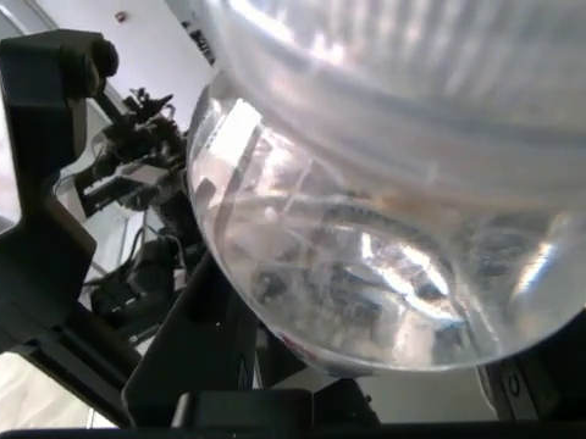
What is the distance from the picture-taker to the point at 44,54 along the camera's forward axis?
0.162 m

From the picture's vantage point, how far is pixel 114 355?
0.270m

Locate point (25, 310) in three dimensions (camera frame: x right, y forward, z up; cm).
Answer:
(-14.6, 22.8, -5.0)

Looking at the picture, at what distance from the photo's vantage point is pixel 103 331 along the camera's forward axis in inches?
10.56

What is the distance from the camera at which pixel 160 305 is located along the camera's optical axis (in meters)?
0.586

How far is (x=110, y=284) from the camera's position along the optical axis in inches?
23.28

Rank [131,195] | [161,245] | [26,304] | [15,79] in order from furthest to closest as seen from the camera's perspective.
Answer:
[131,195]
[161,245]
[26,304]
[15,79]

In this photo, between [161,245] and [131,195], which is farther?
[131,195]

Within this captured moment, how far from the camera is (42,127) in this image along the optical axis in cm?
17.8

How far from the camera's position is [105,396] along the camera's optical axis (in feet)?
0.898

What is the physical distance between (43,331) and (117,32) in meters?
4.964

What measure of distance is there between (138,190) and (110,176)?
8.4 cm

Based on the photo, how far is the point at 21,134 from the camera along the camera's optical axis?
0.586ft

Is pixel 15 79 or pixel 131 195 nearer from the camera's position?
pixel 15 79

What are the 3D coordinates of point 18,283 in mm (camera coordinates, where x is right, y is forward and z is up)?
(-144, 219, -34)

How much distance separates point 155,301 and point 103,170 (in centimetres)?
71.1

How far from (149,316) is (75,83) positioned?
0.477 meters
